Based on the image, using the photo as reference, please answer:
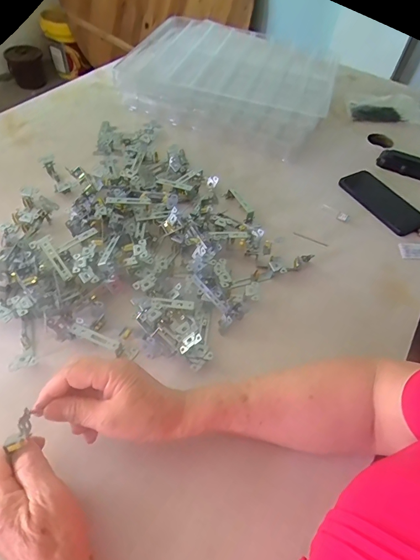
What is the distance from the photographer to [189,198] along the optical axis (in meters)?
0.629

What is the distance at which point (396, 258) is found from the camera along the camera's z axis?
613 millimetres

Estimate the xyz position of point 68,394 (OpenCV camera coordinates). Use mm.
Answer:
(-135, 109, 340)

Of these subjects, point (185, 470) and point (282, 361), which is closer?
point (185, 470)

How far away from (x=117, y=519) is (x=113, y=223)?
15.13 inches

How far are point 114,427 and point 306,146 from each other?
2.002 feet

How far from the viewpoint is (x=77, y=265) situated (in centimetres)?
49.5

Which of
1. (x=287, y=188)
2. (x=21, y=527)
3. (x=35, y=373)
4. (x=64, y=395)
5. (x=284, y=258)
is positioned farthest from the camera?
(x=287, y=188)

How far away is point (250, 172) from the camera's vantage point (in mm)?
725

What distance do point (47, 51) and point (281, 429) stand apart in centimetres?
278.6

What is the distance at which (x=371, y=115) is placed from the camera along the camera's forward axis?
937mm

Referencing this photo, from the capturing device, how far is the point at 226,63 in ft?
2.580

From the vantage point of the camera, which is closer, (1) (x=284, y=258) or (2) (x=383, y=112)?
(1) (x=284, y=258)

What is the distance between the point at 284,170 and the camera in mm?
722

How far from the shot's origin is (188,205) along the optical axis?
0.633m

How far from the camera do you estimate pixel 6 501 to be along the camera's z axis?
28.4 centimetres

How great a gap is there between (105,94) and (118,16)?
1567 millimetres

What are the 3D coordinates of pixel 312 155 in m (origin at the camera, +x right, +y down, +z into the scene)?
(0.203, -0.247, 0.707)

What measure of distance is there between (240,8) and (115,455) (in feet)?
6.376

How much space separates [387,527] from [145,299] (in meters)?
0.351

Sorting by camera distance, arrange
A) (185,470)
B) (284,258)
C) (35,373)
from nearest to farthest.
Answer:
1. (185,470)
2. (35,373)
3. (284,258)

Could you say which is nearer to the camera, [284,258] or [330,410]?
[330,410]

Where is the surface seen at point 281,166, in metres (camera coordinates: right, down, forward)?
(0.145, -0.232, 0.729)
